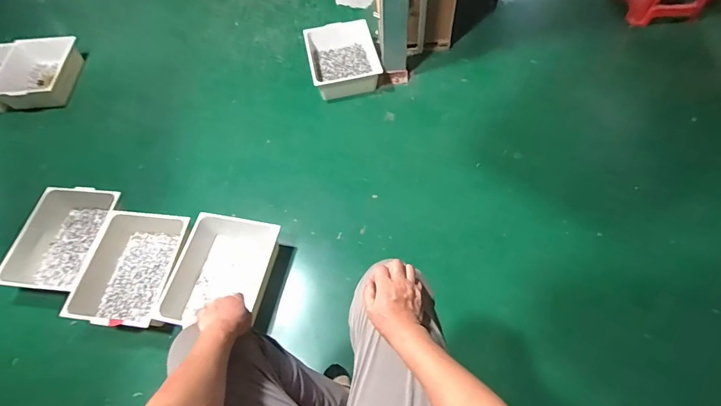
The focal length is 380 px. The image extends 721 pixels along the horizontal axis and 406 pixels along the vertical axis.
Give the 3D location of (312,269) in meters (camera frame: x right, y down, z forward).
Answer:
(-0.165, 0.229, 1.318)

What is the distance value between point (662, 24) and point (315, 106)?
179.8 centimetres

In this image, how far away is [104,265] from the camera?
1.25 meters

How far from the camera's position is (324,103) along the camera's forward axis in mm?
1655

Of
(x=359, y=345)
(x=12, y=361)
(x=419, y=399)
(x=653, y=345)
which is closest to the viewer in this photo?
(x=419, y=399)

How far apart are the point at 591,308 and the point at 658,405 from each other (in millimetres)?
281

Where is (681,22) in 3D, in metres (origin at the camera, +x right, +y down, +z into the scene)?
(1.588, -0.892, 1.889)

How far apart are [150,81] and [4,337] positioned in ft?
3.68

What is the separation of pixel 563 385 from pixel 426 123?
1.00 metres

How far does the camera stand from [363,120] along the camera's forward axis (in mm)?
1579

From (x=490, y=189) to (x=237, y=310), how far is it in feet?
3.40

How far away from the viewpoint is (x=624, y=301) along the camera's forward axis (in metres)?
1.13

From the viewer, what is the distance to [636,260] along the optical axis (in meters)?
1.15

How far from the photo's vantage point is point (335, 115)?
5.306 feet

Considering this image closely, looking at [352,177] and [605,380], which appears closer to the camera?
[605,380]

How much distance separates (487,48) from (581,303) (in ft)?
4.06

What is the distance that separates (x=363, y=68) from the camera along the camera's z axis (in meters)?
1.74

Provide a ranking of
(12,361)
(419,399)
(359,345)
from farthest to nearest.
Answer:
(12,361) → (359,345) → (419,399)

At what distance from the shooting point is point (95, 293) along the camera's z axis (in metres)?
1.22

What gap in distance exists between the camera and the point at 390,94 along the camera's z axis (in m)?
1.68

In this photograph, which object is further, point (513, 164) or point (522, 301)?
point (513, 164)

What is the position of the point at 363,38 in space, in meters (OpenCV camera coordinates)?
(0.013, -0.762, 1.772)

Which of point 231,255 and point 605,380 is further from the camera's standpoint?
point 231,255
